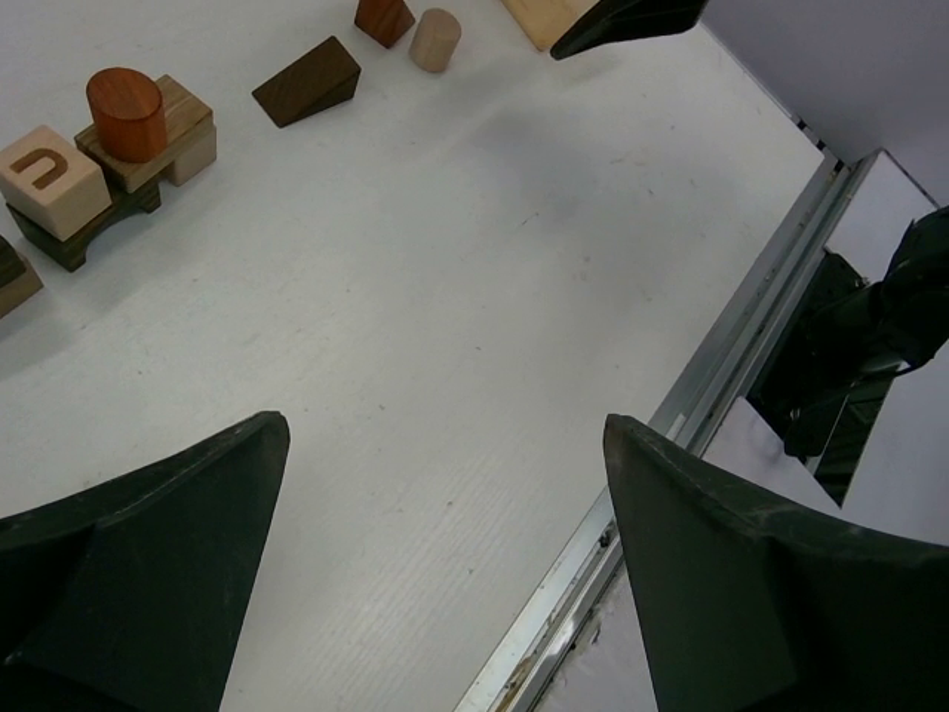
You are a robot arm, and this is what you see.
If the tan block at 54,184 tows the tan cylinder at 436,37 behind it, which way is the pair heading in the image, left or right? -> left
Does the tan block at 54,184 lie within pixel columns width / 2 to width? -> no
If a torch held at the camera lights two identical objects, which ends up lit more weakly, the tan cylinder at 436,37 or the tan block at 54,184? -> the tan cylinder
